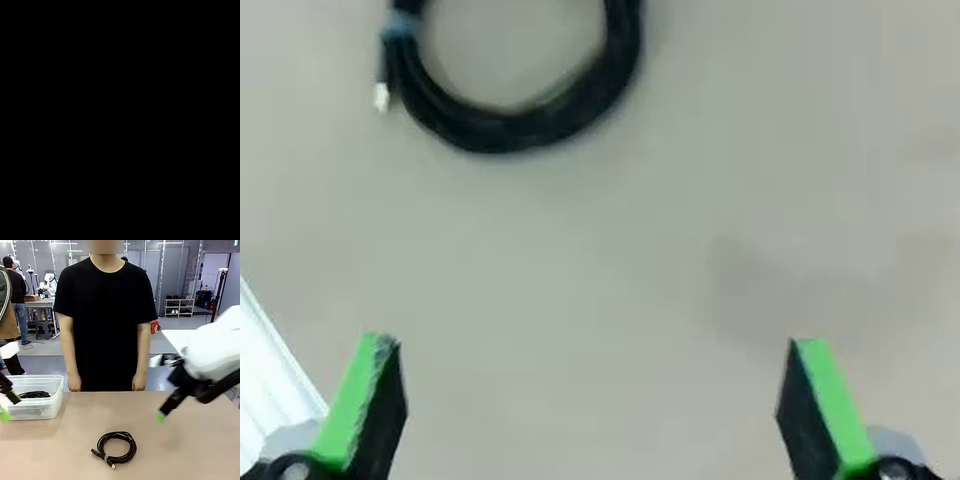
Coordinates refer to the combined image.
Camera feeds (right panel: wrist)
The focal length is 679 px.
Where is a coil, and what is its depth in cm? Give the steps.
Position in the image: (513, 15)
Edges: (388, 16), (639, 28)
Apparent size = √((639 − 388)² + (28 − 16)²) = 251 px
Physical size ≈ 12.6 cm
Depth = focal length × physical size ÷ apparent size = 679 × 12.6 ÷ 251 = 34.1 cm
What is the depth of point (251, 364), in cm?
49.8
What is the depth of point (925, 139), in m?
0.310
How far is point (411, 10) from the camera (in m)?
0.334
